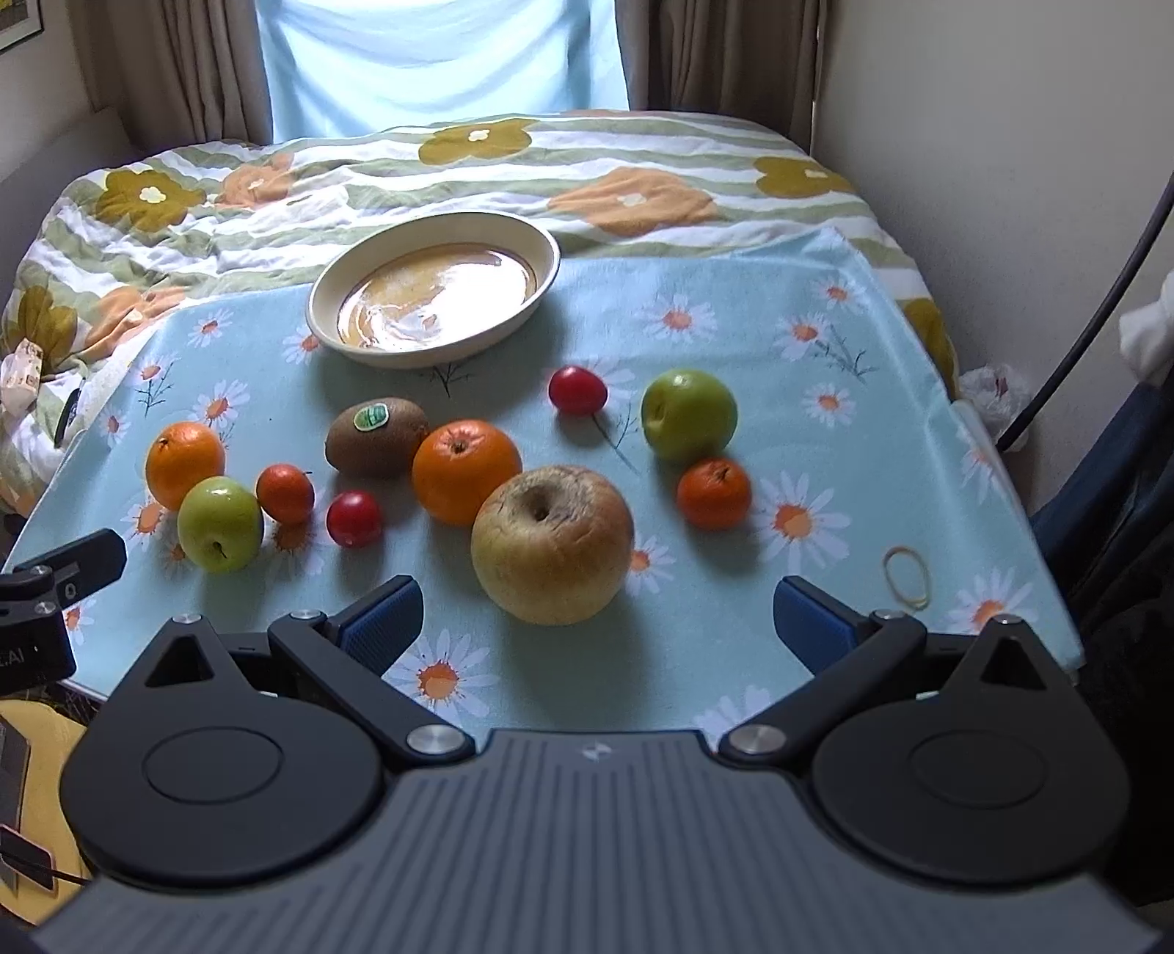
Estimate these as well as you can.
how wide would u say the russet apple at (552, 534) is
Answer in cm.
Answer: 6.9 cm
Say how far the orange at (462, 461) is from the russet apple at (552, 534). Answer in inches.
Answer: 2.9 in
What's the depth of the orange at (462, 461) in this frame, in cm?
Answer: 26.7 cm
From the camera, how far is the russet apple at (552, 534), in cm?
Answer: 21.8 cm
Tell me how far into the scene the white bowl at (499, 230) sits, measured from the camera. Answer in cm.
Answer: 45.0 cm
